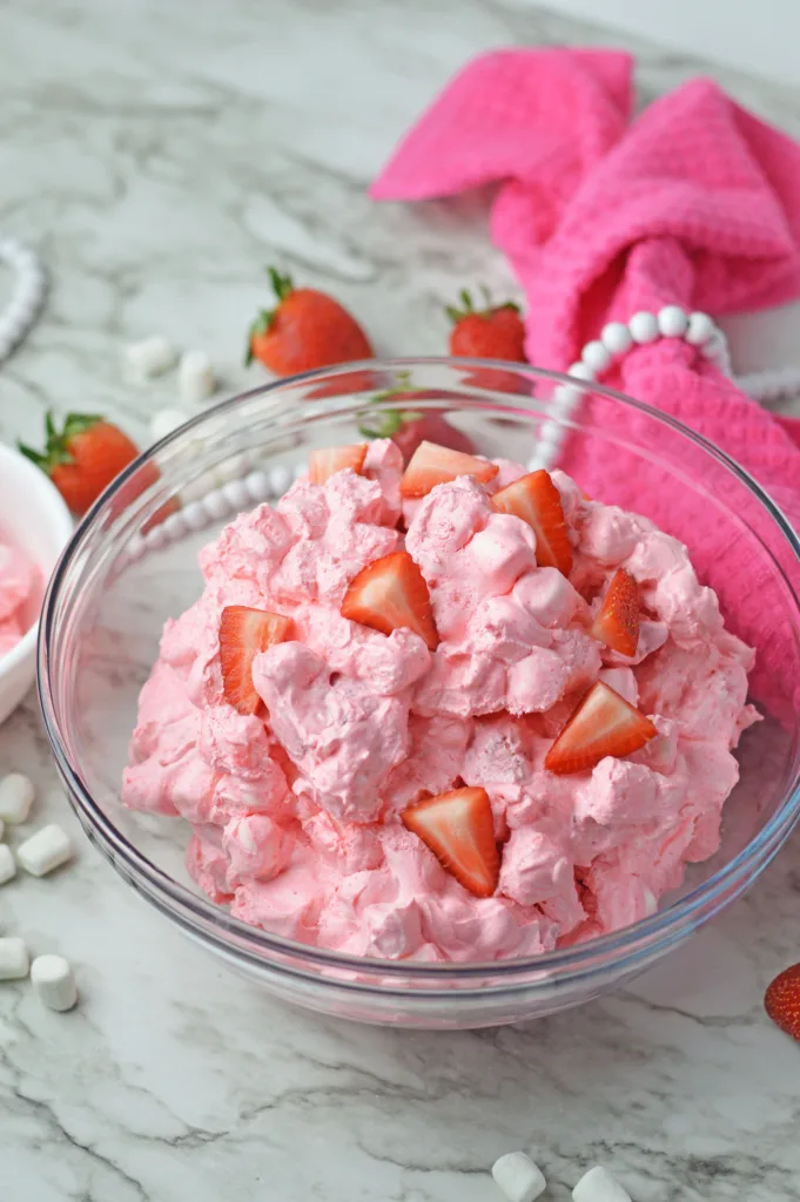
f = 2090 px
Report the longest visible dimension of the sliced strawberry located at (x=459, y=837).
1.2 inches
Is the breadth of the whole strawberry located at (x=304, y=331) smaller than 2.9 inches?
yes
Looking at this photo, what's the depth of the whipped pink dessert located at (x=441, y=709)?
23.5 inches
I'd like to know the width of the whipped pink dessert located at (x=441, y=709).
6.9 inches
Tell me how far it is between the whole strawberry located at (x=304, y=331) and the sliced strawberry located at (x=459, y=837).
9.7 inches
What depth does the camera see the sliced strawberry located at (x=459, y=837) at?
23.0 inches
